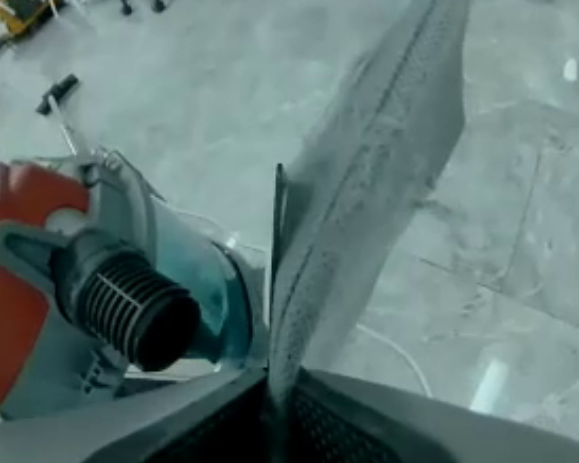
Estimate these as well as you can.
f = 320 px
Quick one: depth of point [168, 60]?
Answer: 1.04 m
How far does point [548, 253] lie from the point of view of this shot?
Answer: 0.43 m
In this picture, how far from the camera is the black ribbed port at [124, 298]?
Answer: 0.15 m
